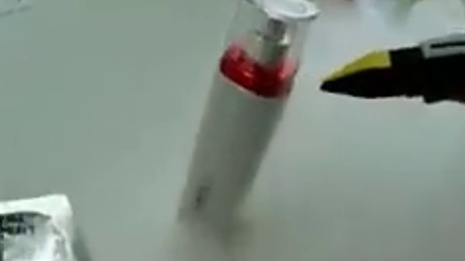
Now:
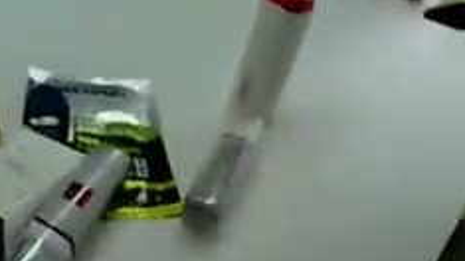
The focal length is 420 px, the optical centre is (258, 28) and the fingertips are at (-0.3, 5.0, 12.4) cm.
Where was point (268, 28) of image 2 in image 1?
[228, 115]
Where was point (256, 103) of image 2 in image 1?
[218, 214]
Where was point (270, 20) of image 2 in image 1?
[230, 104]
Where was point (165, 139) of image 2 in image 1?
out of view
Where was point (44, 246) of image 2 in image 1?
out of view
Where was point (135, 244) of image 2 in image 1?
out of view
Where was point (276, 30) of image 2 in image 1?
[239, 118]
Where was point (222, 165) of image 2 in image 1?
out of view
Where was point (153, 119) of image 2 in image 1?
out of view
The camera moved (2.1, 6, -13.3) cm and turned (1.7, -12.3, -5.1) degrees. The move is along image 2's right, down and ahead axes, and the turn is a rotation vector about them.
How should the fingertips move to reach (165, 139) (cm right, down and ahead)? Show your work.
Match in image 1: out of view, so can't triangulate
Depth by eye ≈ 33.8 cm
Right of the camera ≈ -7.8 cm
Down from the camera ≈ 9.3 cm
Offset = (right, down, depth) − fingertips = (-7.8, 9.3, 33.8) − (-0.3, 5.0, 12.4) = (-7.5, 4.3, 21.4) cm
Is that point where the fingertips would close? no
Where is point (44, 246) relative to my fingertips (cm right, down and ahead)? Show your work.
Match in image 1: out of view, so can't triangulate
Depth by eye ≈ 18.4 cm
Right of the camera ≈ -11.6 cm
Down from the camera ≈ 11.8 cm
Offset = (right, down, depth) − fingertips = (-11.6, 11.8, 18.4) − (-0.3, 5.0, 12.4) = (-11.3, 6.8, 6.0) cm
Is that point where the fingertips would close? no
